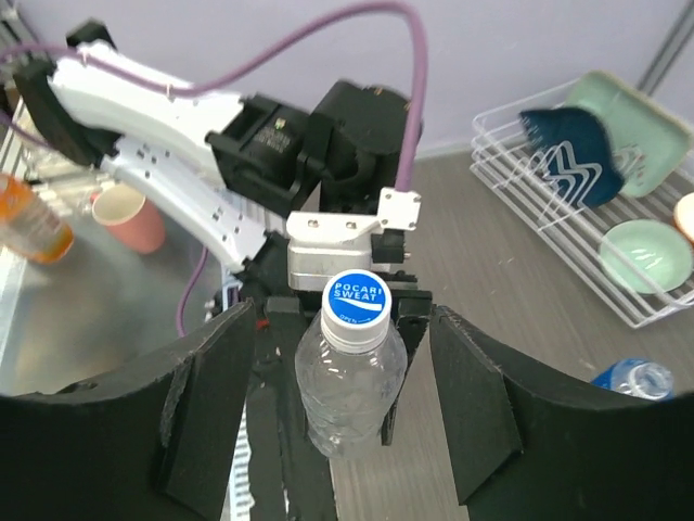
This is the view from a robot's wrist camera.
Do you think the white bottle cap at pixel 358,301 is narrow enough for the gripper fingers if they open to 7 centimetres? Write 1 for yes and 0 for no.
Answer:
1
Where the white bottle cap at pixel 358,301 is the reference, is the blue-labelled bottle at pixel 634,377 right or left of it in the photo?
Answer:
right
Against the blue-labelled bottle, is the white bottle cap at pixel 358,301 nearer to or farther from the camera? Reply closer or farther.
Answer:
closer
